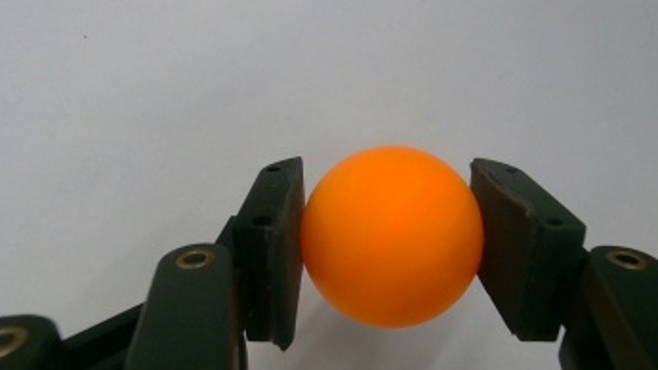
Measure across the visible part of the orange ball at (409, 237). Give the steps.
Physical span ≈ 4.3 cm
Edges: (302, 237), (483, 237)
Apparent span = 483 − 302 = 181 px
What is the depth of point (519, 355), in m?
0.137
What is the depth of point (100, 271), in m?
0.131
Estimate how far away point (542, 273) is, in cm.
8.3
